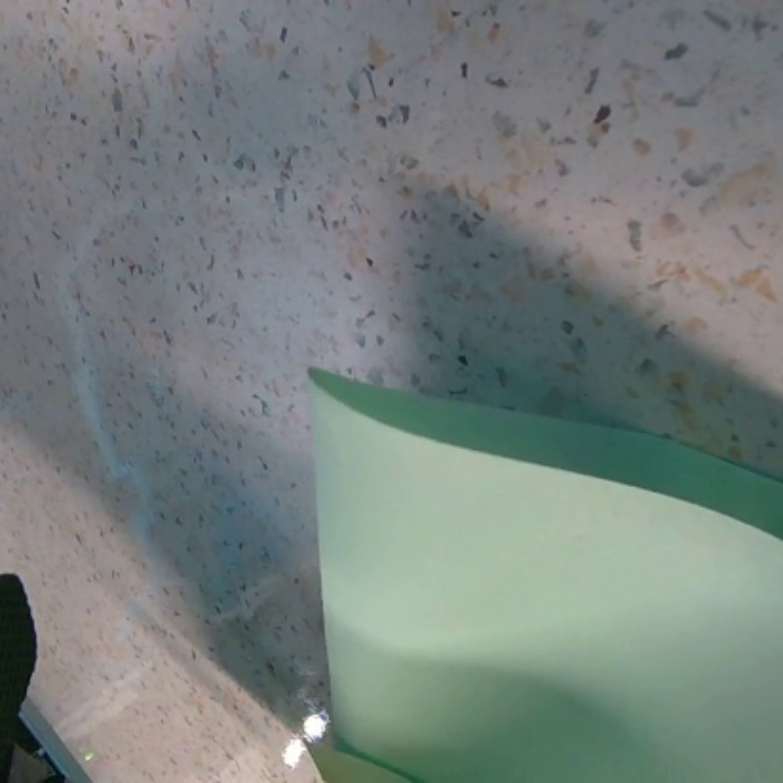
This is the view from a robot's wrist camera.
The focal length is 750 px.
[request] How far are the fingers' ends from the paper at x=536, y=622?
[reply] 2.3 cm.
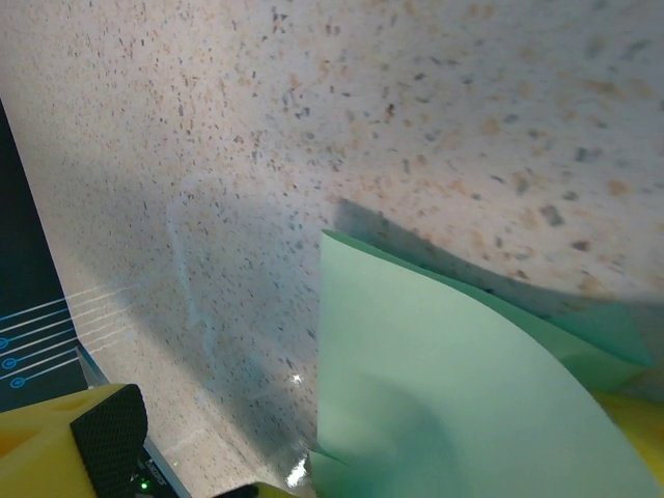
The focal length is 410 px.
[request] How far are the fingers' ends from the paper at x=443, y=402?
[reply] 3.4 cm.
